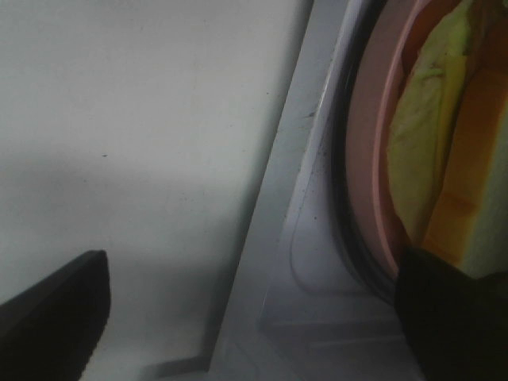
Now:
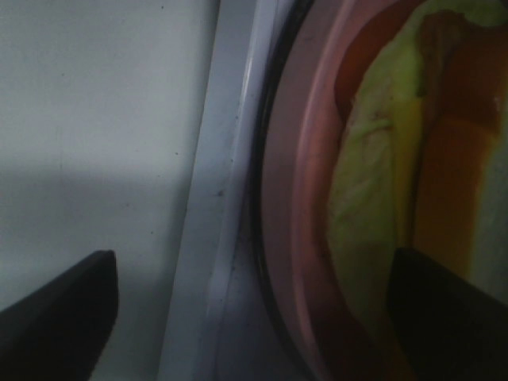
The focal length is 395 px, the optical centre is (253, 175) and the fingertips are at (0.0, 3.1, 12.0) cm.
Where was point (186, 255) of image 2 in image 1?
[277, 163]
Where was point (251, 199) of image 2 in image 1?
[333, 119]
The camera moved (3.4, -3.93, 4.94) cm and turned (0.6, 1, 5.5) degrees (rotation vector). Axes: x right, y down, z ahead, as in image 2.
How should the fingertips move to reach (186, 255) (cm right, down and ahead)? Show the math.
In image 1: (277, 163)
Lens distortion: small
Without the rotation = (277, 163) rotated by (-0.6, -1, -5.5) degrees = (269, 165)
Shift in y = 165 − 255 = -90 px
Pixels from centre = 165 − 175 = -10 px
Depth = (focal length × move down − pixels from centre × move ahead) ÷ shift = (395 × (-3.93) − (-10) × 4.94) ÷ (-90) = (-1552.35 − (-49.4)) ÷ (-90) = -1502.95 ÷ (-90) = 16.7 cm
Right of the camera = (x − centre x) × depth ÷ focal length = (186 − 253) × 16.7 ÷ 395 = -2.8 cm
Down from the camera = (y − centre y) × depth ÷ focal length = (255 − 175) × 16.7 ÷ 395 = 3.4 cm
From the fingertips = (right, down, depth) − fingertips = (-2.8, 3.4, 16.7) − (0.0, 3.1, 12.0) = (-2.8, 0.3, 4.7) cm
Between the fingers? no
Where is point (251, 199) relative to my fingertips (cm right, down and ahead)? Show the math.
In image 1: (333, 119)
Lens distortion: small
Without the rotation = (333, 119) rotated by (-0.6, -1, -5.5) degrees = (320, 116)
Shift in y = 116 − 199 = -83 px
Pixels from centre = 116 − 175 = -59 px
Depth = (focal length × move down − pixels from centre × move ahead) ÷ shift = (395 × (-3.93) − (-59) × 4.94) ÷ (-83) = (-1552.35 − (-291.46)) ÷ (-83) = -1260.89 ÷ (-83) = 15.2 cm
Right of the camera = (x − centre x) × depth ÷ focal length = (251 − 253) × 15.2 ÷ 395 = -0.1 cm
Down from the camera = (y − centre y) × depth ÷ focal length = (199 − 175) × 15.2 ÷ 395 = 0.9 cm
From the fingertips = (right, down, depth) − fingertips = (-0.1, 0.9, 15.2) − (0.0, 3.1, 12.0) = (-0.1, -2.2, 3.2) cm
Between the fingers? no
